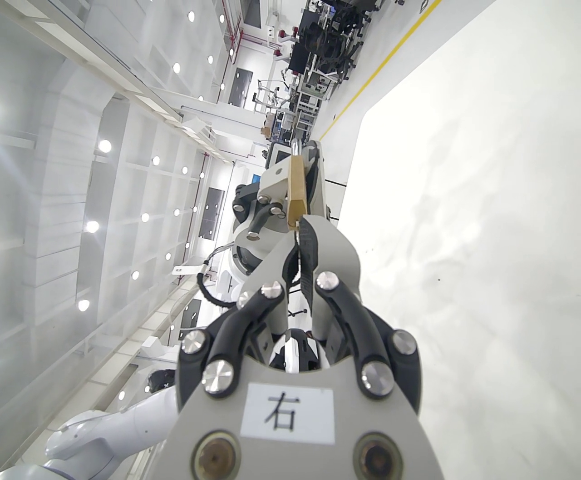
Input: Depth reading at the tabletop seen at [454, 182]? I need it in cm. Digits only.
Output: 25
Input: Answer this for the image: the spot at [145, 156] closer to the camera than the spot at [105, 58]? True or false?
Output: False.
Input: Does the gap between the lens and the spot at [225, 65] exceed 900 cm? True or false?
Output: False.
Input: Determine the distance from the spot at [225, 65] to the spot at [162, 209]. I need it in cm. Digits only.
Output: 455
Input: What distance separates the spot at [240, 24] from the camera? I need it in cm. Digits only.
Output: 596
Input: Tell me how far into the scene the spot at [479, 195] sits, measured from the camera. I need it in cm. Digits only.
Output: 22
